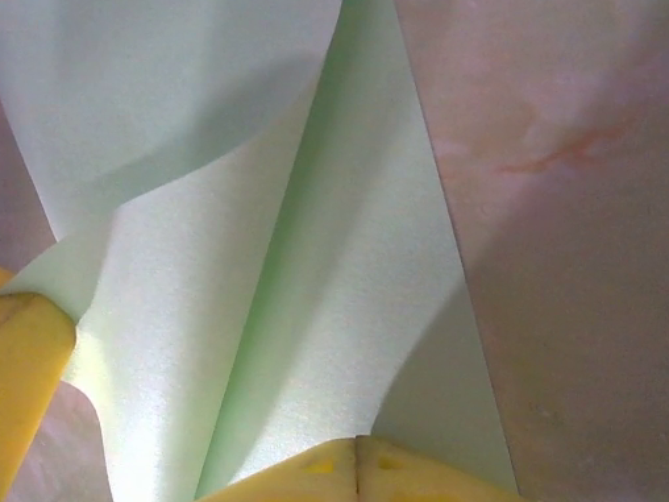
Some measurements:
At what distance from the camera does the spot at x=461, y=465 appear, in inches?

It's roughly 3.2 inches from the lens.

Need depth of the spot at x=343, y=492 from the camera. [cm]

Its depth is about 7.0 centimeters.

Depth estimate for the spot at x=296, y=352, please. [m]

That's 0.094 meters.

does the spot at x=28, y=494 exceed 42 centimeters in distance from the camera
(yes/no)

no

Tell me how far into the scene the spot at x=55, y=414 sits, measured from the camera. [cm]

It's 16.5 centimeters away.

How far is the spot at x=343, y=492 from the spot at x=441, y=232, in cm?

They're about 3.9 centimeters apart.

